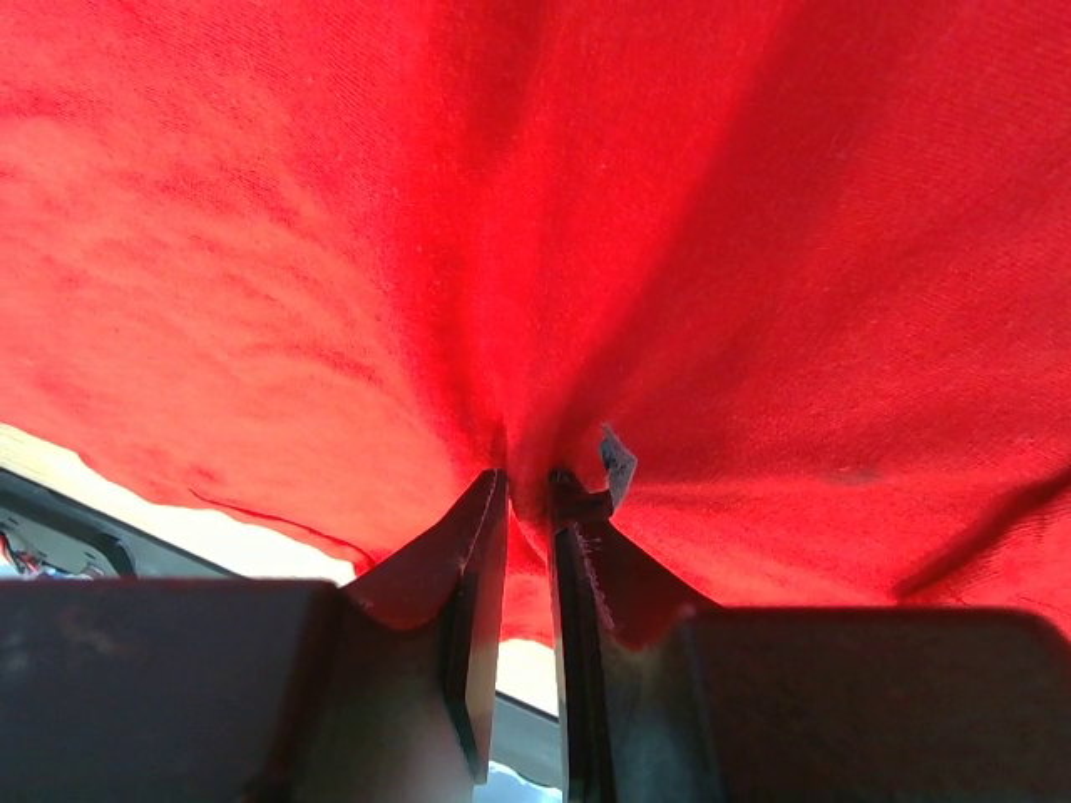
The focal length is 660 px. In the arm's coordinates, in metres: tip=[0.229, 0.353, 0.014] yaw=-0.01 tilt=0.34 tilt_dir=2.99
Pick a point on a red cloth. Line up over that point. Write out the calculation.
Red cloth: at (343, 255)
Where the gripper would land: (526, 477)
Error right in the picture ≈ -0.036 m
Error up in the picture ≈ 0.052 m
Picture right, in the arm's axes = (cos(yaw), sin(yaw)) = (cos(-0.01), sin(-0.01)) = (1.000, -0.010)
Picture up, in the arm's axes = (-sin(yaw), cos(yaw)) = (0.010, 1.000)
Move = error right × picture right + error up × picture up = -0.036 × (1.000, -0.010) + 0.052 × (0.010, 1.000) = (-0.035, 0.052) m
Target = tip + move = (0.229, 0.353) + (-0.035, 0.052) = (0.194, 0.405) m
Distance to move = √((-0.035)² + 0.052²) = 0.063 m
Lined up to begin with (within 0.02 m)? 0.063 ≥ 0.02, so no
